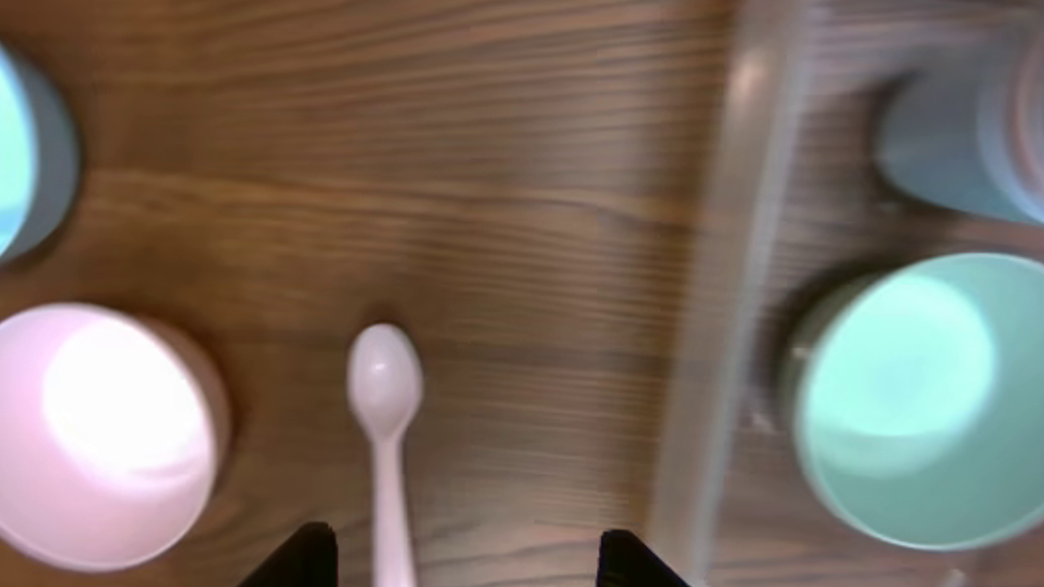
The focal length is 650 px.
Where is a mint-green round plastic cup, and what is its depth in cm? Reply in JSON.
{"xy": [948, 366], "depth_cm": 28.7}
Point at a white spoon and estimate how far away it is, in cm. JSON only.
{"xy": [384, 370], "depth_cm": 29.9}
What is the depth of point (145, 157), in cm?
29.8
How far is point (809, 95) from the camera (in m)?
0.277
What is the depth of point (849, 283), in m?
0.286
